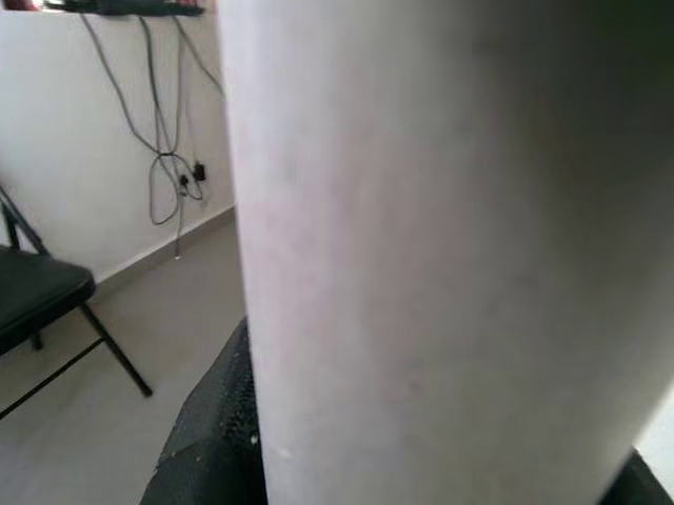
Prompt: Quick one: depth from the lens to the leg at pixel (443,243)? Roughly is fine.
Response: 4 cm

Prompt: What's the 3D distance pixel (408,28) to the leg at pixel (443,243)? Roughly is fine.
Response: 2 cm

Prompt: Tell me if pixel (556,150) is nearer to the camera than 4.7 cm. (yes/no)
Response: yes

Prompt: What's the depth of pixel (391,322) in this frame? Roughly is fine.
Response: 5 cm

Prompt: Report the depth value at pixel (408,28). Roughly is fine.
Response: 3 cm

